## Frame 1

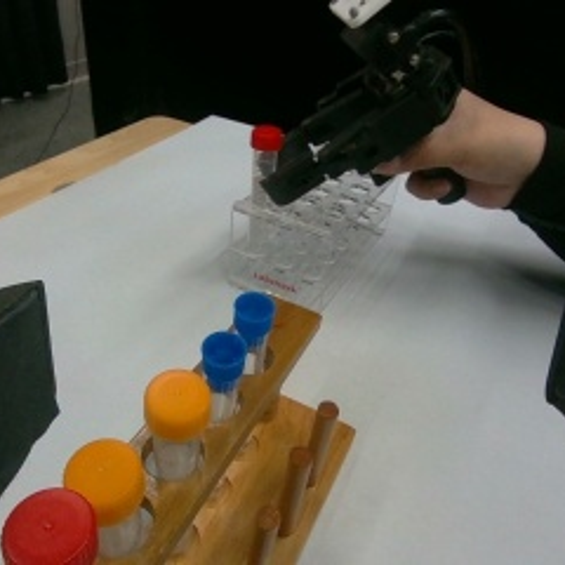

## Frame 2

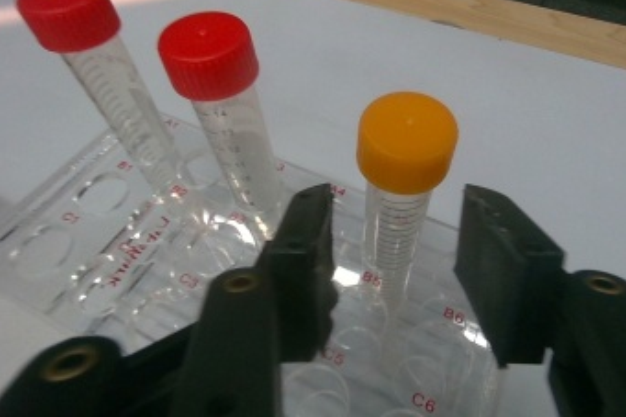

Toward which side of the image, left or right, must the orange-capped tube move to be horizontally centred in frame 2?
left
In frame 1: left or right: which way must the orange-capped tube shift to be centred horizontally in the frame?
right
